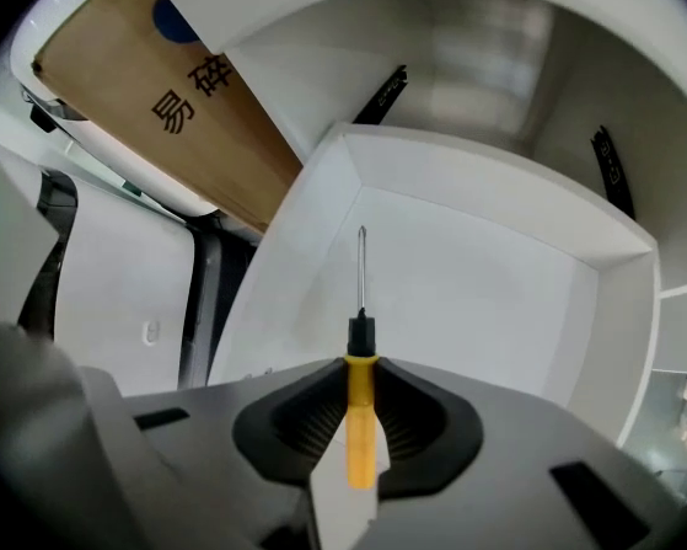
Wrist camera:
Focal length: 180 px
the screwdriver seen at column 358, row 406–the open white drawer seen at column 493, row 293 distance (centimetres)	14.8
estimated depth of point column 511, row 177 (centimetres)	9.9
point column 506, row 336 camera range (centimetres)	12.9
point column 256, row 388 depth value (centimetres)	6.7
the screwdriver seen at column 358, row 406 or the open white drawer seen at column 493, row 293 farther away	open white drawer
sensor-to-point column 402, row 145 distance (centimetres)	12.7
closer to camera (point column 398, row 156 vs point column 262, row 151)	point column 398, row 156
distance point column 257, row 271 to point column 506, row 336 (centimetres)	22.2
